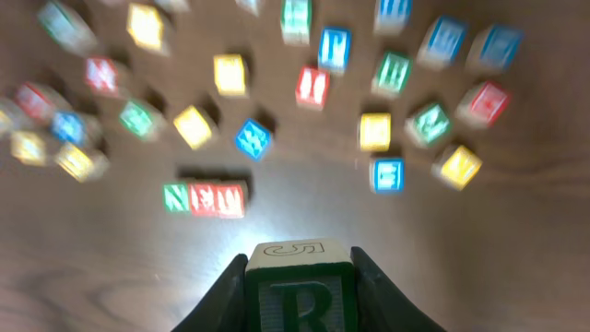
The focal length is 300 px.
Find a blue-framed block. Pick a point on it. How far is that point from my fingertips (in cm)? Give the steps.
Where the fingertips would meet: pixel (291, 274), depth ≈ 9.5 cm
Blue-framed block: pixel (254, 136), depth ≈ 32.3 cm
Ahead = object depth - fingertip depth = 32.3 - 9.5 = 22.8 cm
Right of the fingertips ≈ -4.0 cm
Down from the fingertips ≈ -6.5 cm
Total distance = √(ahead² + right² + down²) = √(22.8² + (-4.0)² + (-6.5)²) = 24.0 cm
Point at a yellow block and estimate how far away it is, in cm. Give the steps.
Pixel: (375, 123)
Edge pixels: (359, 132), (390, 132)
Span in pixels = 390 - 359 = 31 px
Physical span ≈ 3.2 cm
Depth = focal length × physical span / span in pixels = 300 × 3.2 / 31 = 31.0 cm
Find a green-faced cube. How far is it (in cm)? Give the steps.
Pixel: (300, 271)
Edge pixels: (246, 285), (353, 285)
Span in pixels = 353 - 246 = 107 px
Physical span ≈ 2.8 cm
Depth = focal length × physical span / span in pixels = 300 × 2.8 / 107 = 7.9 cm
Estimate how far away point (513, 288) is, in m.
0.351
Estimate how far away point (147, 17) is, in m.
0.318
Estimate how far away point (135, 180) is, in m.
0.370
